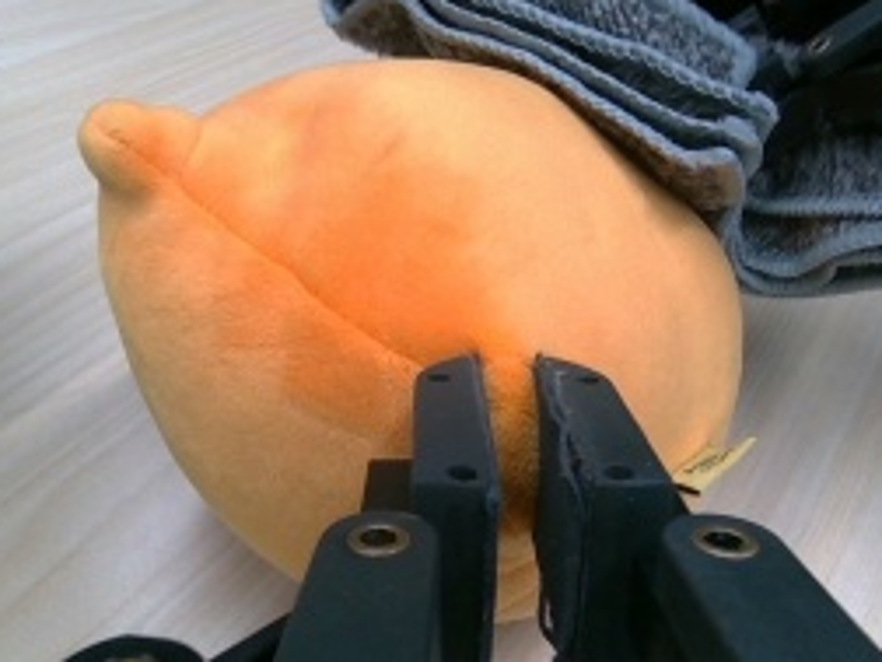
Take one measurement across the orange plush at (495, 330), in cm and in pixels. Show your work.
Actual size ≈ 12.1 cm
Edges: (142, 388), (736, 291)
Apparent size = sqrt((736 - 142)^2 + (388 - 291)^2) = 602 px
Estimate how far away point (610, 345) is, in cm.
12.0
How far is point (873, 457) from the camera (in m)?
0.233
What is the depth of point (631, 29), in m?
0.158
